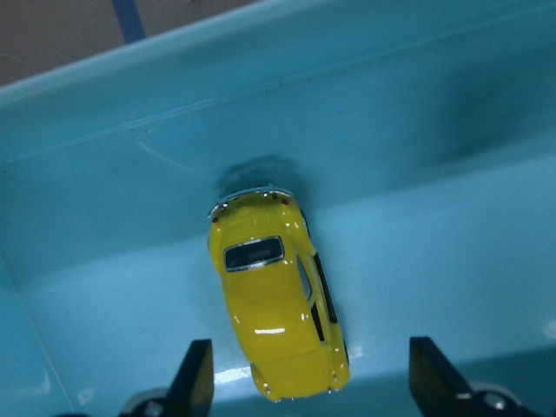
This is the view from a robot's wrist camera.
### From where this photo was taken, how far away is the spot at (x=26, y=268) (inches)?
8.5in.

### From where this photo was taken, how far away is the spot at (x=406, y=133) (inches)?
7.0in.

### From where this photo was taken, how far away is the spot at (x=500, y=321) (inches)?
7.7in.

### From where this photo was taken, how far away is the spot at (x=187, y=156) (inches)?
7.5in.

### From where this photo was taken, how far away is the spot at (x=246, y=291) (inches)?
6.6in.

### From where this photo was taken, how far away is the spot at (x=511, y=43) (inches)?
6.4in.

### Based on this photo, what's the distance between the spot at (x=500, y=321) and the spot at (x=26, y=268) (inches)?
9.7in.

